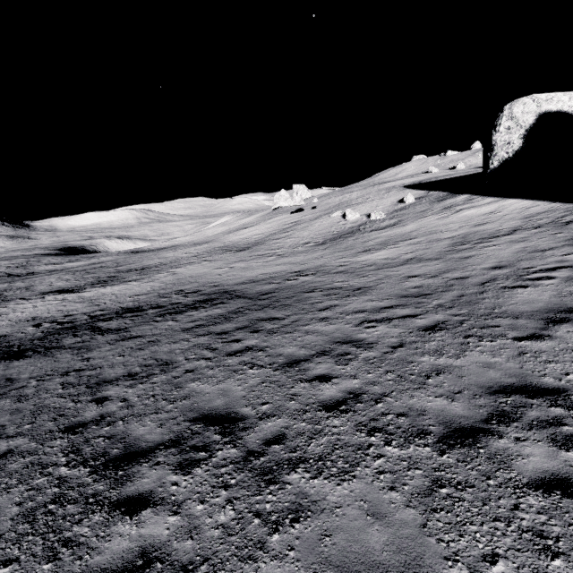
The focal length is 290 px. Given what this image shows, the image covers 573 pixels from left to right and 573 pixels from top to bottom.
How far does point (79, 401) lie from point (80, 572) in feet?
16.8

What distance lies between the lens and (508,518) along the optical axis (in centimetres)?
330

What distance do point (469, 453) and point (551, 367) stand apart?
3.04 metres

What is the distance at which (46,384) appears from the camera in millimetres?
9023

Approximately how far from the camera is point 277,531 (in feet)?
11.8

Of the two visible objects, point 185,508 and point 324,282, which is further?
point 324,282

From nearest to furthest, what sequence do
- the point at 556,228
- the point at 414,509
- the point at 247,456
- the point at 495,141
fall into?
the point at 414,509
the point at 247,456
the point at 556,228
the point at 495,141

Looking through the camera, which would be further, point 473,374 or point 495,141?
point 495,141

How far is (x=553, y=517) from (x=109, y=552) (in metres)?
5.36

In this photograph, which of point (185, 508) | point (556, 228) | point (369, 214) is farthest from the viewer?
point (369, 214)

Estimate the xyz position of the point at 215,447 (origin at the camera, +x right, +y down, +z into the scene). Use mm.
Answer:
(-1289, 2910, 5188)

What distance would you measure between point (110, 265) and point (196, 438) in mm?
55705

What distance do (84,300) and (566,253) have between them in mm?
31087

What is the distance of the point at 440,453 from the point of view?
4266 mm

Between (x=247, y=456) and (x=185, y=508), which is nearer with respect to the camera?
(x=185, y=508)

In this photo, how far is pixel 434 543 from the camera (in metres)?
3.18

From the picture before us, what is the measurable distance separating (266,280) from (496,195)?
20.7m

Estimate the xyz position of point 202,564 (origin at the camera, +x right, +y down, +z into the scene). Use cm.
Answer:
(-99, 327, 337)

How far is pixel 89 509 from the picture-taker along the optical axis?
4324 mm

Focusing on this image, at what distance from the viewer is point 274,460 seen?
4.67 metres

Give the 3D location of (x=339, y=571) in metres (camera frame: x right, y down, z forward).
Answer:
(0.57, 3.07, 3.09)

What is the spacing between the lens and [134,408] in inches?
270

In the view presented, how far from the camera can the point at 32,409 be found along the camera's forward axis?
7582mm
